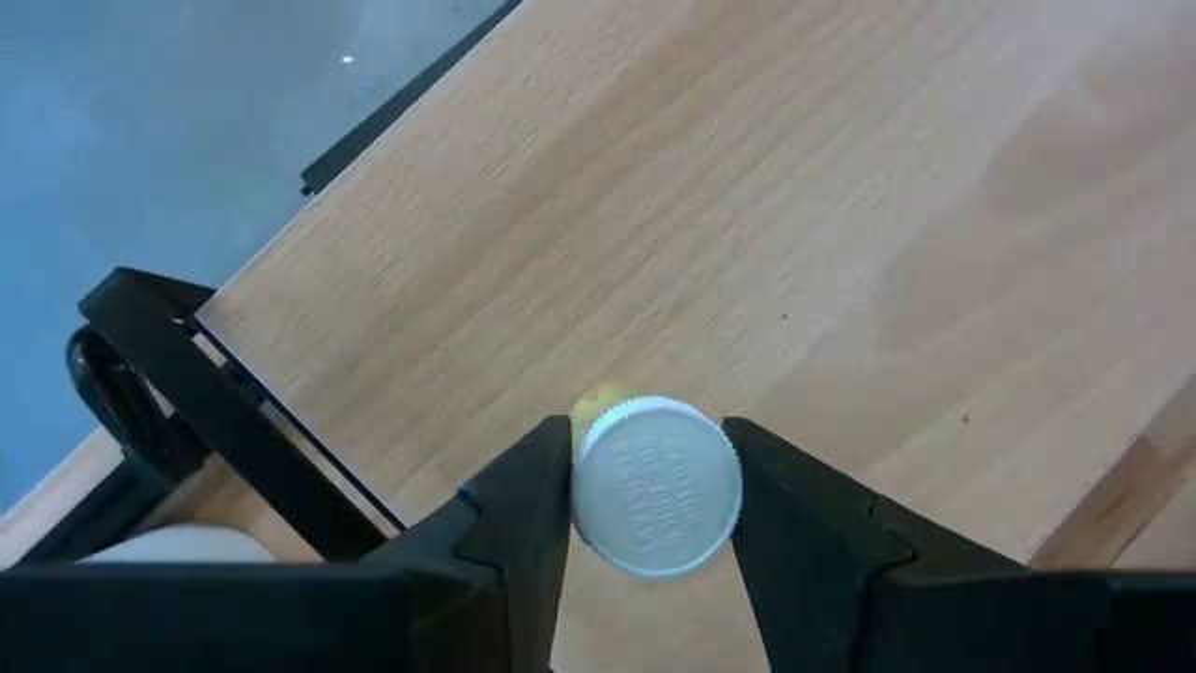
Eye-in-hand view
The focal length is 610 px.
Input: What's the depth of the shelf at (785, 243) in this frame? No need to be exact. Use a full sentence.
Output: The camera's distance to the shelf at (785, 243) comes out to 16 cm.
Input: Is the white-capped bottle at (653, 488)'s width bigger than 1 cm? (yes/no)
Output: Yes.
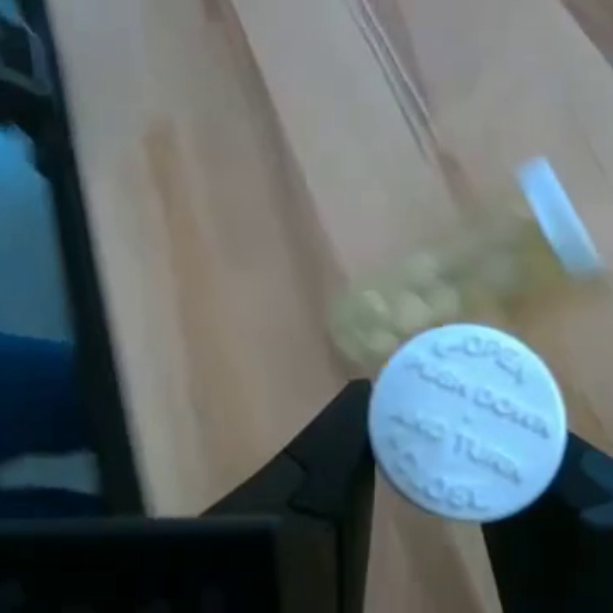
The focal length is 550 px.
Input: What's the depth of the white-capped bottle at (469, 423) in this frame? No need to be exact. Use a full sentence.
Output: The camera's distance to the white-capped bottle at (469, 423) comes out to 7 cm.
